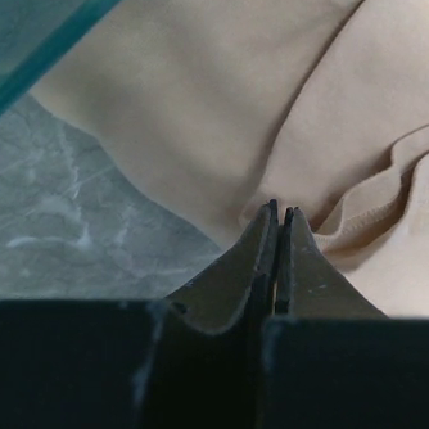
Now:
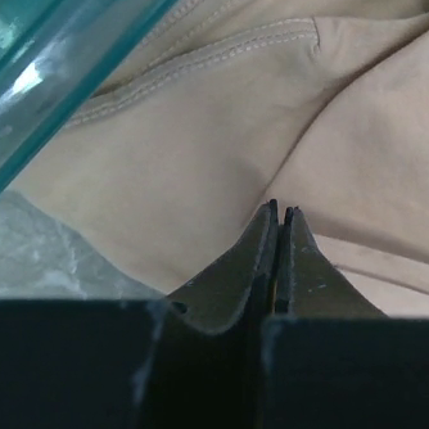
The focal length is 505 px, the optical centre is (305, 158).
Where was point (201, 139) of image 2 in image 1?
[245, 34]
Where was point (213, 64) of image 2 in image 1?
out of view
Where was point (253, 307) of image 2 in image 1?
on the gripper
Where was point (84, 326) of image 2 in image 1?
on the gripper
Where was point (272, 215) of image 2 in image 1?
on the gripper
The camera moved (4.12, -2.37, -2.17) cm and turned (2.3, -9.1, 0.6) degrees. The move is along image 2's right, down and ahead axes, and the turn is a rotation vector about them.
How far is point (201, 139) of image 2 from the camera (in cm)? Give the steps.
Match in image 1: (245, 34)
Lens distortion: small
Without the rotation = (245, 34) rotated by (-2.3, 9.1, -0.6) degrees = (325, 56)
Disparity in x = 325 - 201 = 124 px
Pixels from centre = 325 - 305 = 20 px
Depth = (focal length * move right - pixels from centre * move ahead) / disparity = (505 * 4.12 - 20 * (-2.17)) / 124 = (2080.6 - (-43.4)) / 124 = 2124 / 124 = 17.1 cm
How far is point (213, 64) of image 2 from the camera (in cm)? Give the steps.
Match in image 1: out of view, so can't triangulate
Depth by eye: about 16.2 cm
